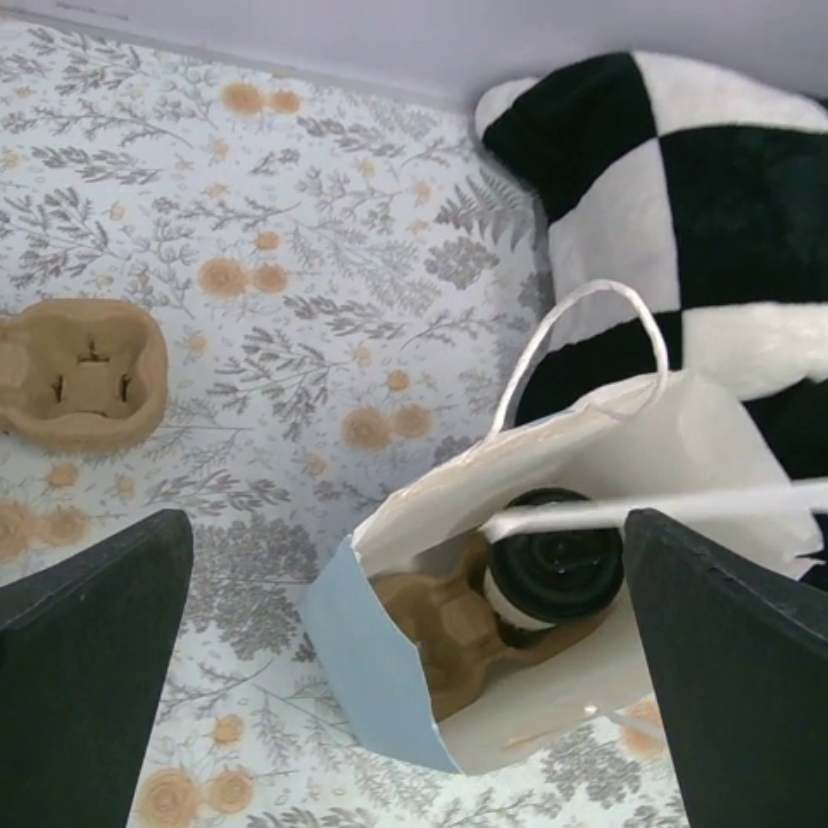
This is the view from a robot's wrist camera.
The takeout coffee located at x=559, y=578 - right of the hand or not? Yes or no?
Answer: Yes
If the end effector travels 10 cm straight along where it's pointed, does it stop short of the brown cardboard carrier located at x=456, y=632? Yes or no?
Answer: Yes
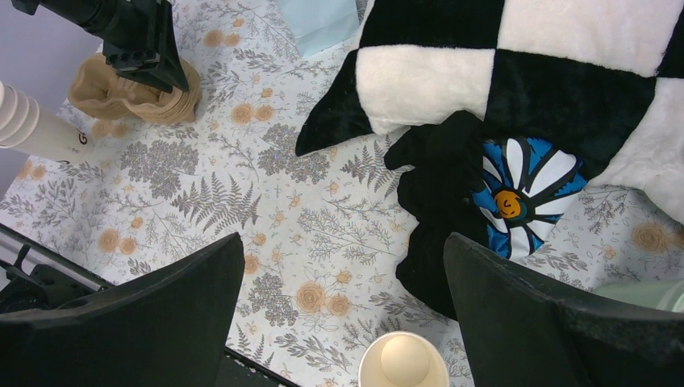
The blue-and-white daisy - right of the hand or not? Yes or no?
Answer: Yes
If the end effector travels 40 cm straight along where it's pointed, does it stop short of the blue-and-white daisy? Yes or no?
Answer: No
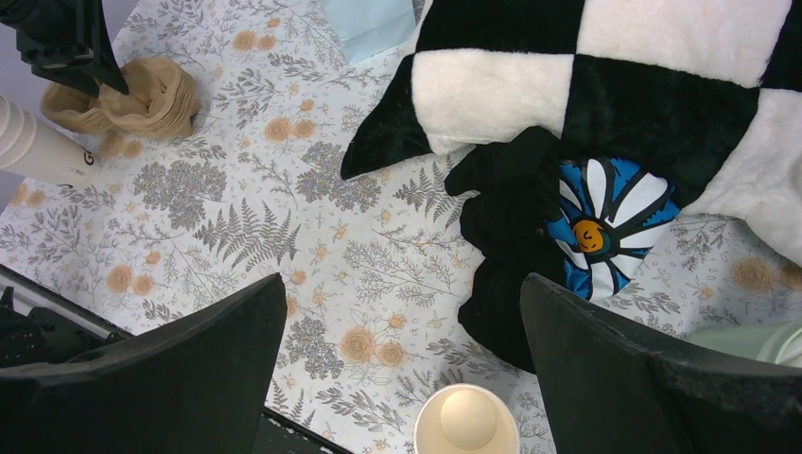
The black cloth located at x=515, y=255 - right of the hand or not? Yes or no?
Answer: Yes
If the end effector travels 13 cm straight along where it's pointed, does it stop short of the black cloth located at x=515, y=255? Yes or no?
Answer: Yes
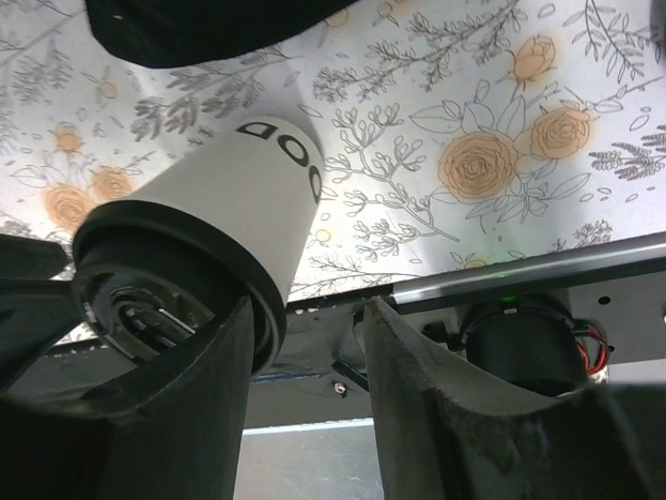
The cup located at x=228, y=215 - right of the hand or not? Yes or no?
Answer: No
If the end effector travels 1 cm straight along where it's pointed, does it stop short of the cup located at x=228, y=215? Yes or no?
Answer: Yes
